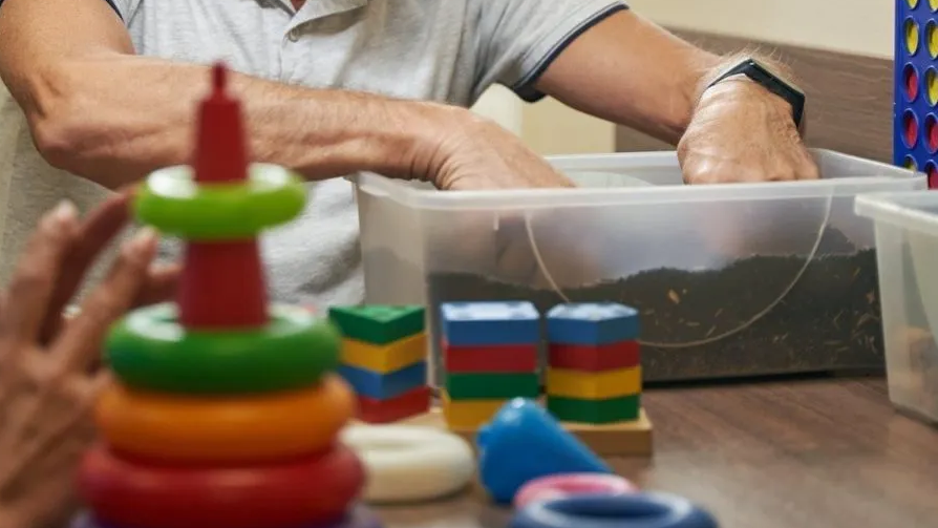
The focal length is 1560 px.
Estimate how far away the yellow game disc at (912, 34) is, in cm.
134.2
